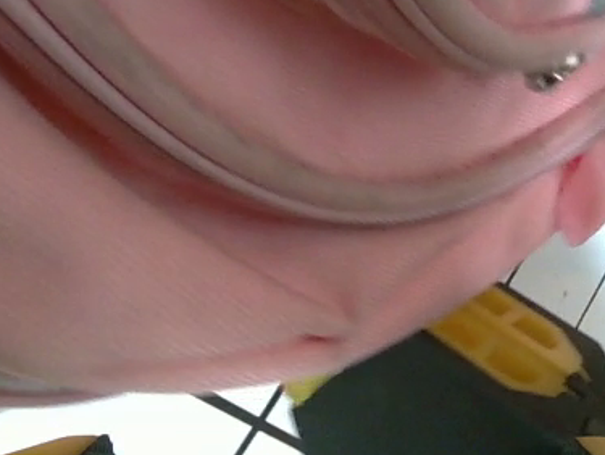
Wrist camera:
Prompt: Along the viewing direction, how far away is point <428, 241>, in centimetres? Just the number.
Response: 11.5

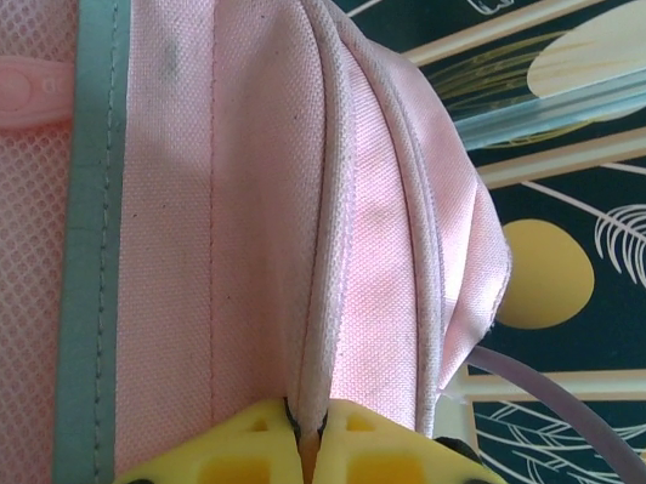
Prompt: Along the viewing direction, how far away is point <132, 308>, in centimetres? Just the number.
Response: 8.9

